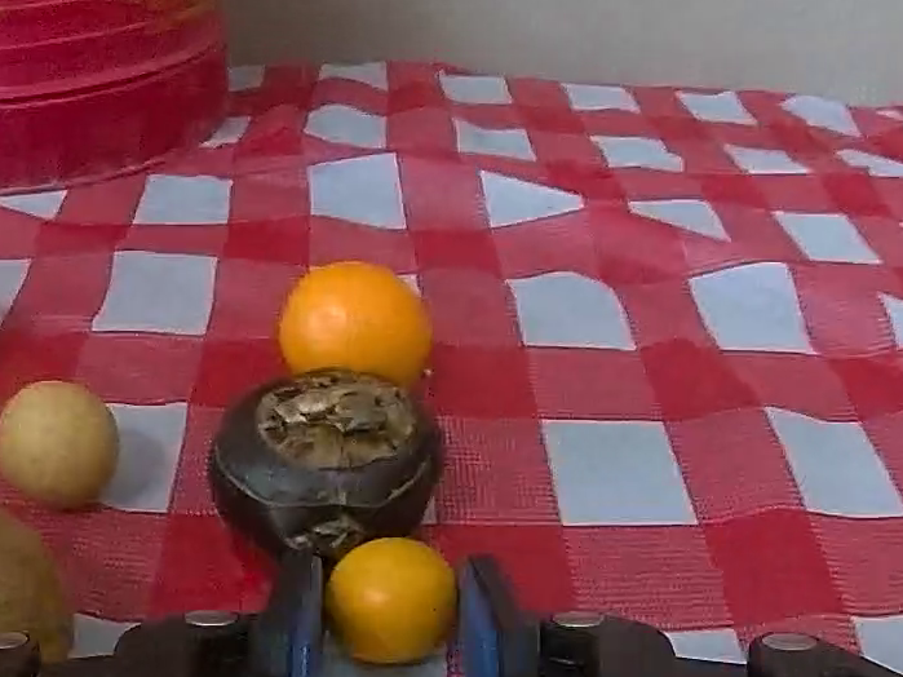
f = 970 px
- Sliding the dark mangosteen straight sideways in the image until it meets the small yellow fruit @ (x=54, y=445), which direction would it travel: right or left?
- Left.
- If the image is cropped to the columns between its left edge and the small yellow fruit @ (x=54, y=445)'s center, is the dark mangosteen's center inside the crop?
- No.
